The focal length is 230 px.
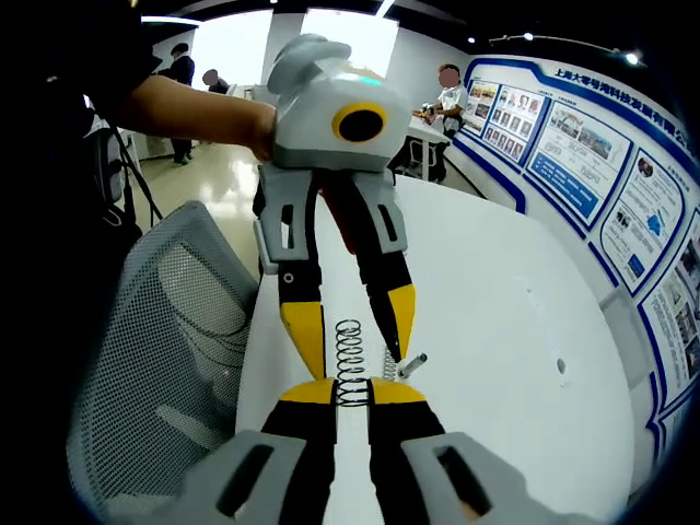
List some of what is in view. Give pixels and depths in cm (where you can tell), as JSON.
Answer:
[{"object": "short metal pin", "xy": [415, 364], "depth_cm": 24.5}, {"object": "spring", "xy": [350, 362]}]

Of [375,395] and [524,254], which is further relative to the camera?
[524,254]

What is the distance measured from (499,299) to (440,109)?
2.573 m

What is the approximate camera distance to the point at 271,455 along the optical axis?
0.043 m

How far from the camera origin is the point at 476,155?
306.2 cm

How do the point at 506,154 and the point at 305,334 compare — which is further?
the point at 506,154

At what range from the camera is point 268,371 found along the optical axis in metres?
0.246

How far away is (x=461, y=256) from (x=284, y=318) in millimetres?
467

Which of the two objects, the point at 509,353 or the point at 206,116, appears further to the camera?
the point at 509,353

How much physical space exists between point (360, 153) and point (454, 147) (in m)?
4.660

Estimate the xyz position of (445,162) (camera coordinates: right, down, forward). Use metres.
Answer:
(1.802, -2.129, 3.939)

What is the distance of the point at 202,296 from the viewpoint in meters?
0.240

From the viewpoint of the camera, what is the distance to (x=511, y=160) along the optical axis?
7.504 feet

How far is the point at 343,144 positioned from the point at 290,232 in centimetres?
5.8

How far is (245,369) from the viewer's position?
23.9 cm

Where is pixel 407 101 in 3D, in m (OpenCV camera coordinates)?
(0.028, -0.089, 0.095)

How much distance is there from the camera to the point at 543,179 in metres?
1.791

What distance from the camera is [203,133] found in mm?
168
